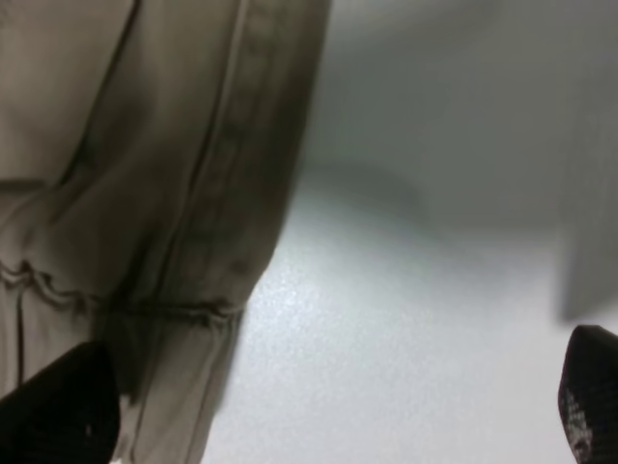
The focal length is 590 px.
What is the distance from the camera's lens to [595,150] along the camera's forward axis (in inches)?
4.72

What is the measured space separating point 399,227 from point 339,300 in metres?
0.022

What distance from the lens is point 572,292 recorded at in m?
0.130

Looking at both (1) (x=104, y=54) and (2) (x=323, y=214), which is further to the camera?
(2) (x=323, y=214)

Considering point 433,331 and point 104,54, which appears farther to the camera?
point 433,331

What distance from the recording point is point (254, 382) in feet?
0.480

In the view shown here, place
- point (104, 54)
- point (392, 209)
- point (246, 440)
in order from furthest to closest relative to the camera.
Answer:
point (246, 440)
point (392, 209)
point (104, 54)

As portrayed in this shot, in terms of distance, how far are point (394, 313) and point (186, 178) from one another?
57 millimetres

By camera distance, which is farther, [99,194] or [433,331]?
[433,331]

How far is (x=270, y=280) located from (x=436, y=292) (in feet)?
0.125

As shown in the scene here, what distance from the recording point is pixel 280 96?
115 millimetres

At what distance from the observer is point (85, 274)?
117 millimetres

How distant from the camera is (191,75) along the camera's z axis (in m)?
0.108

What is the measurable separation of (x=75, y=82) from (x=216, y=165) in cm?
2.9

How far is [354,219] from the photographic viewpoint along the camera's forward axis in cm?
12.9

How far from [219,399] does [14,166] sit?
7.3cm

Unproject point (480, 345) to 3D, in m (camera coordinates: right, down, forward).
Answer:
(0.040, 0.027, 0.137)

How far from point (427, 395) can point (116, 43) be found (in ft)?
0.340

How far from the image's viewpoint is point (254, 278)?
0.428 ft

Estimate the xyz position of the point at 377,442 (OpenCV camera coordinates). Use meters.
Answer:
(0.017, 0.054, 0.149)

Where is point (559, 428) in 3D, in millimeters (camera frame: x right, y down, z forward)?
(60, 48, 143)

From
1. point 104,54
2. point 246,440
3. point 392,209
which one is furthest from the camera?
point 246,440

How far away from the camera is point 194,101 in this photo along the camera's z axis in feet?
0.360
